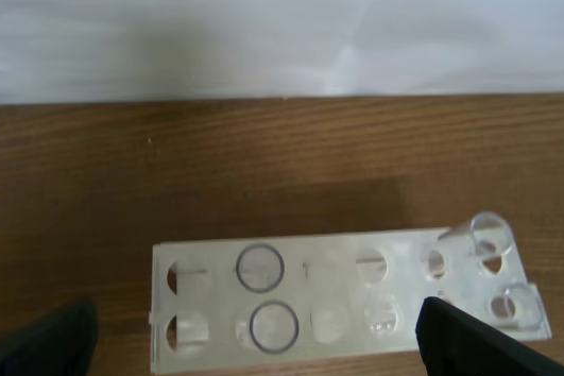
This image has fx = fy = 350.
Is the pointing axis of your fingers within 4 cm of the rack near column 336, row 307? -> No
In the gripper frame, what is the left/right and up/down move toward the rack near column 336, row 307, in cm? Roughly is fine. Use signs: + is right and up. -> (3, -4)
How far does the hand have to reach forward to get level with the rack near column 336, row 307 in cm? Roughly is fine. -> 5
